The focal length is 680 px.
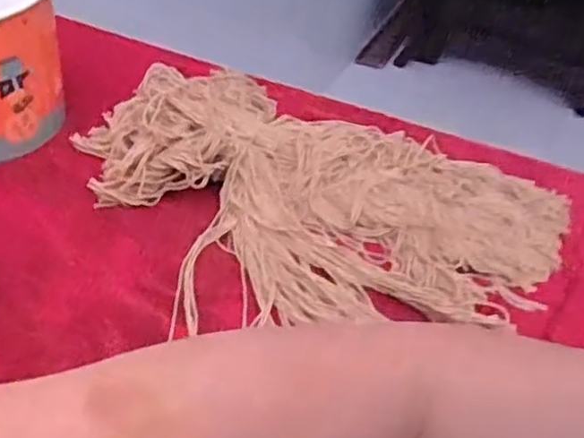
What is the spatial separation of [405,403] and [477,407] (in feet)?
0.098

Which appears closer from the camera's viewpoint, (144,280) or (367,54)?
(144,280)

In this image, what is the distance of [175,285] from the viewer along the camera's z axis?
0.500 metres

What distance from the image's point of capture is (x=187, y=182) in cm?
54.3

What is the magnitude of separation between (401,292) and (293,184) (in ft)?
0.432

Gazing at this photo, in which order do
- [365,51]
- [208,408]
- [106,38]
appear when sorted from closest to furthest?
1. [208,408]
2. [106,38]
3. [365,51]

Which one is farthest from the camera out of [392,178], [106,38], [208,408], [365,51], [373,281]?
[365,51]

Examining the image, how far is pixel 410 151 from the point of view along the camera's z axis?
22.32 inches

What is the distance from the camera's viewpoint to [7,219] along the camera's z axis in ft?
1.714

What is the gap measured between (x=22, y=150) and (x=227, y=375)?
395 mm

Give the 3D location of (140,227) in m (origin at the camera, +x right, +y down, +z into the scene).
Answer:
(-0.120, 0.007, 0.541)

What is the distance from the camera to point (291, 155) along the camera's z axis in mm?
561

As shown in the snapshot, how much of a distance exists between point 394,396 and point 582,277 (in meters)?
0.278

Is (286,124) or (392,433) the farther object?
(286,124)

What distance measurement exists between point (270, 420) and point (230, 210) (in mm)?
278

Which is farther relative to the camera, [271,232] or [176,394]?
[271,232]

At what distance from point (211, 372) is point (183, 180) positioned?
0.282 metres

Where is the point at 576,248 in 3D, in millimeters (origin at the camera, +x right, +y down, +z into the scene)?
(226, 23, 536)

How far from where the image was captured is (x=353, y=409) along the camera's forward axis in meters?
0.281

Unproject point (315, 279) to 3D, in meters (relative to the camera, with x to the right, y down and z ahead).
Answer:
(0.017, 0.043, 0.491)

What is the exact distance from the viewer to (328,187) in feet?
1.811

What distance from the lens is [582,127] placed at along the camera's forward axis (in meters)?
2.069

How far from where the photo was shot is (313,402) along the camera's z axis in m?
0.281
